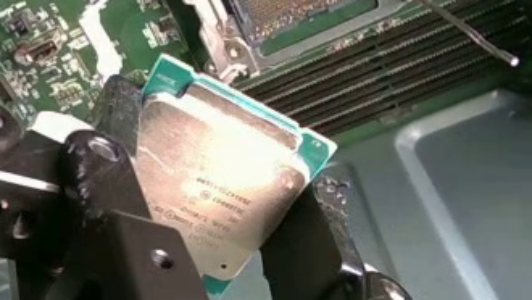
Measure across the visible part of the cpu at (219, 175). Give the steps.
Actual size ≈ 4.5 cm
Edge pixels: (128, 102), (278, 222)
Apparent size = √((278 − 128)² + (222 − 102)²) = 192 px
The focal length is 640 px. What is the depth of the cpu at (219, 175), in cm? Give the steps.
Depth = focal length × actual size ÷ apparent size = 640 × 4.5 ÷ 192 = 15.0 cm
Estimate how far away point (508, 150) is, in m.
0.257
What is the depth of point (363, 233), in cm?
25.3
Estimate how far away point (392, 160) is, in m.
0.281
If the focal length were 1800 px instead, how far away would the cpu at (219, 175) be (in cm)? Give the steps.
Depth = focal length × actual size ÷ apparent size = 1800 × 4.5 ÷ 192 = 42.2 cm
